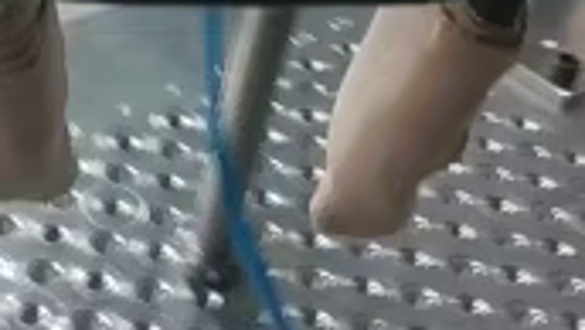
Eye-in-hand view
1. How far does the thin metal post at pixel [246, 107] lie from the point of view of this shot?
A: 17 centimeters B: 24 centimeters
B
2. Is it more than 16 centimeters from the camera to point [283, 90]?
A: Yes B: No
A
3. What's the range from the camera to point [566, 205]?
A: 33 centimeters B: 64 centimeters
A
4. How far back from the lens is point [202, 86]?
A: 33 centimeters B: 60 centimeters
A
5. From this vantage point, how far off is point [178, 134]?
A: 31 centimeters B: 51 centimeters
A
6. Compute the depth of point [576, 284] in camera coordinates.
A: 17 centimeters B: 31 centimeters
B
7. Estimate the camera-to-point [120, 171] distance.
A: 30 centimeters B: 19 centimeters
A
